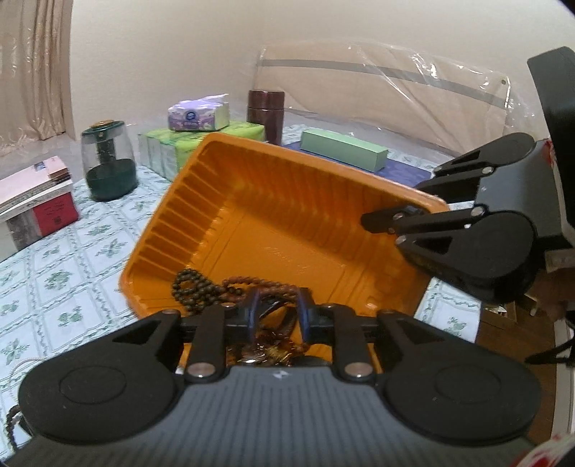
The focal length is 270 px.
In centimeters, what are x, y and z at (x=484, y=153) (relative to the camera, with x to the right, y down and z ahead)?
(13.5, -5.0, 13.4)

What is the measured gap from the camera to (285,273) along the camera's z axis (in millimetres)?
255

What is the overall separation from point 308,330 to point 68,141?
154.6cm

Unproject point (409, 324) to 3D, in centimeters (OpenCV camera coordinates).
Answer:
(4.5, 3.3, 8.1)

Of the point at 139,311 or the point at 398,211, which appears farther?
the point at 139,311

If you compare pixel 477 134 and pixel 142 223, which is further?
pixel 477 134

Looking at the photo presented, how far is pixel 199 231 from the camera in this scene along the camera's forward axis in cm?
31.0

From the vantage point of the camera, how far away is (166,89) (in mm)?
1234

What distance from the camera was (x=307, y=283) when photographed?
0.24 meters

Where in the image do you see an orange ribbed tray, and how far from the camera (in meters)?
(287,230), 0.270 meters

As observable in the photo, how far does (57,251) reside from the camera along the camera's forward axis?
1.072 ft

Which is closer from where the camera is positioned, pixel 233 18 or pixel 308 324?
pixel 308 324

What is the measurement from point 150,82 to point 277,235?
134.9 cm

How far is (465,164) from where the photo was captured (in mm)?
149

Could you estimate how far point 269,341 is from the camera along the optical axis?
216mm

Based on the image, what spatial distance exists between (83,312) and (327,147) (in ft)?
1.79

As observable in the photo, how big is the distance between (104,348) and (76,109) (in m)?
1.38

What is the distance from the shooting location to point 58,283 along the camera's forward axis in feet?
0.90
